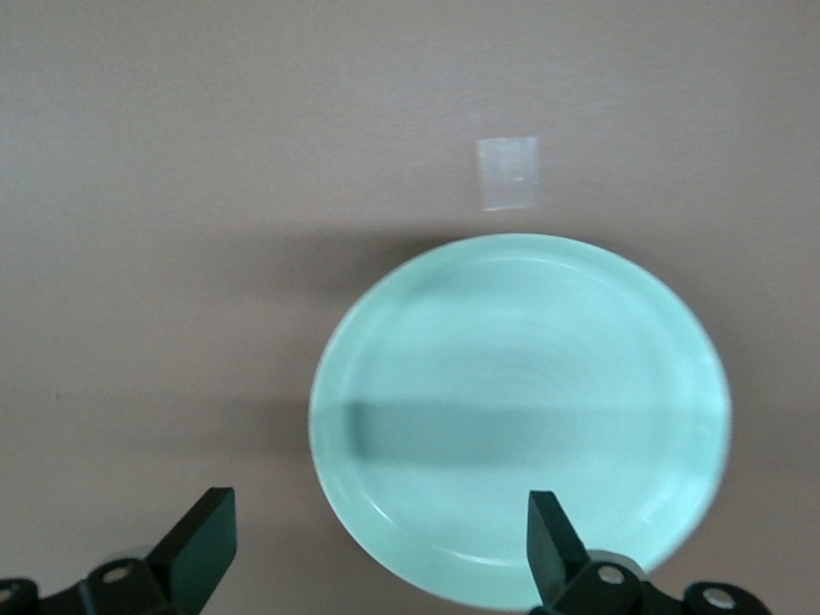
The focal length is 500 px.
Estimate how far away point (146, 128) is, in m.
0.220
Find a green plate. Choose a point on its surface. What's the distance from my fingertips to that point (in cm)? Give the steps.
Where the fingertips would meet: pixel (382, 500), depth ~ 16.4 cm
Green plate: pixel (519, 417), depth ~ 23.7 cm
Ahead = object depth - fingertip depth = 23.7 - 16.4 = 7.3 cm
Right of the fingertips ~ 6.1 cm
Down from the fingertips ~ -1.3 cm
Total distance = sqrt(ahead**2 + right**2 + down**2) = sqrt(7.3**2 + 6.1**2 + (-1.3)**2) = 9.6 cm
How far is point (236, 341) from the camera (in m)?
0.242
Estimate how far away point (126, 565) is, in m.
0.106
